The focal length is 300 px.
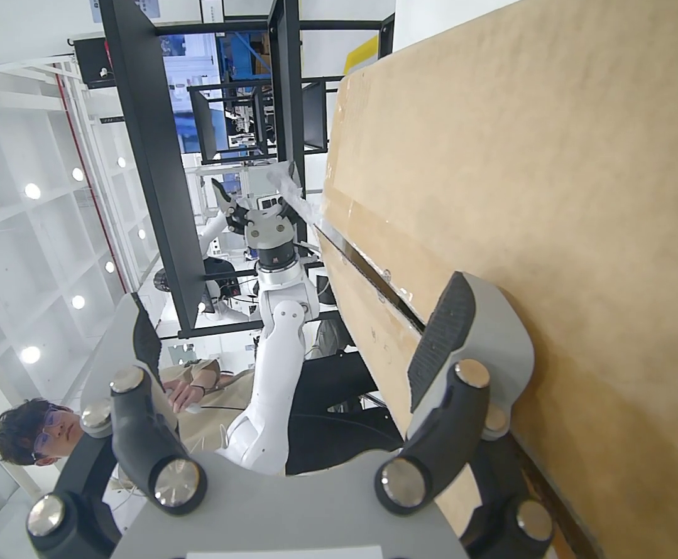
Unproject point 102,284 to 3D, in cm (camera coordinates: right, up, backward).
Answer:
(-342.3, -10.7, -406.5)

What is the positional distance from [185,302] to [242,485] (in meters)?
0.73

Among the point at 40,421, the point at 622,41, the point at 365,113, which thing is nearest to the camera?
the point at 622,41

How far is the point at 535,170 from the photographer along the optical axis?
8.3 cm

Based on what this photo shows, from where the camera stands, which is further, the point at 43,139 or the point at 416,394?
the point at 43,139

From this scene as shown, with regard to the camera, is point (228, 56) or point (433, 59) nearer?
point (433, 59)

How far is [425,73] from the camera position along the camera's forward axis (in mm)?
125

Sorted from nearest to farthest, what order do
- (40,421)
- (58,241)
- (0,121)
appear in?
1. (40,421)
2. (0,121)
3. (58,241)

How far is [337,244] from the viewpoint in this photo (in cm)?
25.3

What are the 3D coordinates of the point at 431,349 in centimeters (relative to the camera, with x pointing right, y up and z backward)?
(2.6, -2.0, -8.9)

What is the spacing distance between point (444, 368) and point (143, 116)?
2.352ft

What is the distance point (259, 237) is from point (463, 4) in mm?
377

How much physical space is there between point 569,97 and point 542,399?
7.6 cm

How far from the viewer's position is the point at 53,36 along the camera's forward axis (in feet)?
6.07

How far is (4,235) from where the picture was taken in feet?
8.58

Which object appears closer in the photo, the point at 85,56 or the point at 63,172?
the point at 85,56

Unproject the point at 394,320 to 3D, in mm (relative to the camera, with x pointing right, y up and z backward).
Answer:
(31, -24, -176)

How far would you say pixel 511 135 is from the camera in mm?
88

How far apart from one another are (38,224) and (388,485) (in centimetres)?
457.9

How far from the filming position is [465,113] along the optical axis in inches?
4.13

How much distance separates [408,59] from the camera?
13.6cm

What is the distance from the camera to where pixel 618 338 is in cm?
6.7

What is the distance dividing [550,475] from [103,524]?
107mm
